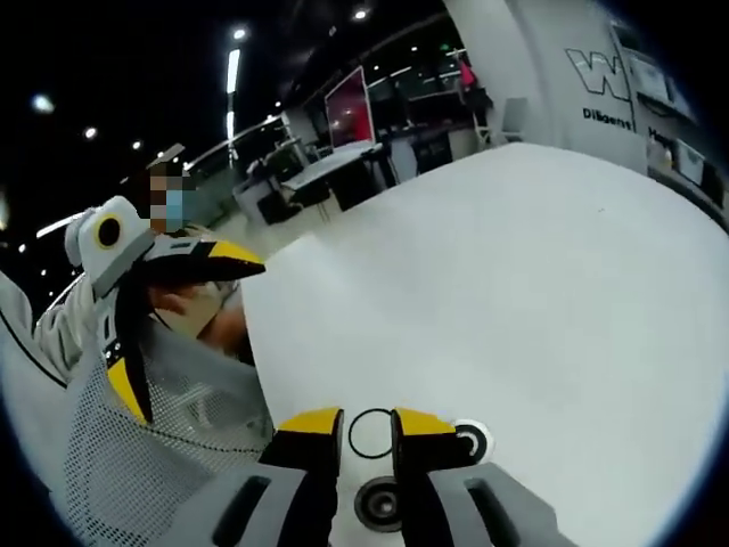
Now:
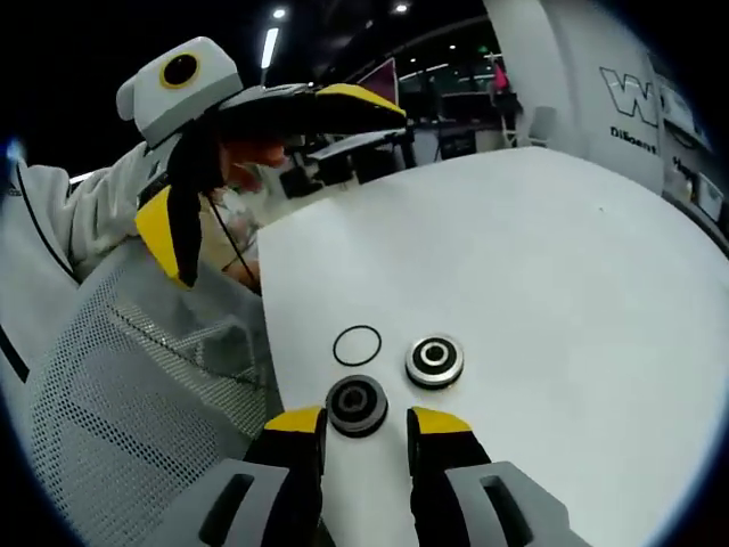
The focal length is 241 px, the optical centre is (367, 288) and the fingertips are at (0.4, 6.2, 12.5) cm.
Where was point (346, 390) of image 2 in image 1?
[374, 496]
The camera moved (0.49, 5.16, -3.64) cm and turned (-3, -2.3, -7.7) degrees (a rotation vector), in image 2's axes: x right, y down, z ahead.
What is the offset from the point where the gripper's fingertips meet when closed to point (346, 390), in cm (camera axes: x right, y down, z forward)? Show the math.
In image 1: (374, 496)
Lens distortion: too large to triangulate
Depth ≈ 15.3 cm
Right of the camera ≈ -1.4 cm
Down from the camera ≈ 6.9 cm
Offset = (right, down, depth) - fingertips = (-1.4, 6.9, 15.3) - (0.4, 6.2, 12.5) = (-1.8, 0.7, 2.8) cm
Would the fingertips close on that exact spot? no
